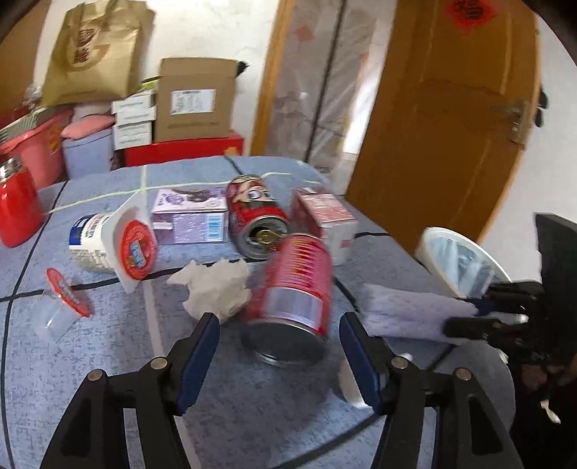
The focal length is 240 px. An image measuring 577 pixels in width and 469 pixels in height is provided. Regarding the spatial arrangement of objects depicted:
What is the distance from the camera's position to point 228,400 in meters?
0.11

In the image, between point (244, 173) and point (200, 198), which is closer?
point (200, 198)

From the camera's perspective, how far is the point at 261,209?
19.9cm

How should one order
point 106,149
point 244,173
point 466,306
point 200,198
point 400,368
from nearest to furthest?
1. point 400,368
2. point 466,306
3. point 200,198
4. point 244,173
5. point 106,149

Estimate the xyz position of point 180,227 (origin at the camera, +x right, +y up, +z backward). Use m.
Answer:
(-0.098, 0.008, -0.197)

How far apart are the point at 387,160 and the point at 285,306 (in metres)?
1.35

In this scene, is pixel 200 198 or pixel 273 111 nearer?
pixel 200 198

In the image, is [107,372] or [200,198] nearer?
[107,372]

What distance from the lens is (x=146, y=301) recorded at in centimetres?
14.7

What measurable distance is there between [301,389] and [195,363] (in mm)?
79

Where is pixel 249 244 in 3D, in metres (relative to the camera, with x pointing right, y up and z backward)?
(-0.034, -0.008, -0.202)

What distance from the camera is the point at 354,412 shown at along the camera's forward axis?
111 mm

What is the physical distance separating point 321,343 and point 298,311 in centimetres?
2.3

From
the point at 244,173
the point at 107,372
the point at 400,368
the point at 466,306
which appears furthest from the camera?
the point at 244,173

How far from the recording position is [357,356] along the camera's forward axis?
0.268 feet

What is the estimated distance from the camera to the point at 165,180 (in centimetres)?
30.5

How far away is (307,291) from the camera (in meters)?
0.13

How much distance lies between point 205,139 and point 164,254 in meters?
0.59

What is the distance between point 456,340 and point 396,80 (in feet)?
4.81

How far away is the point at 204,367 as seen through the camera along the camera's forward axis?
8.1 centimetres

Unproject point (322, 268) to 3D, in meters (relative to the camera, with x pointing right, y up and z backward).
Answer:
(0.022, -0.022, -0.150)

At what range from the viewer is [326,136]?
1.35 metres

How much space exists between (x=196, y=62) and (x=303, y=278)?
0.69 metres
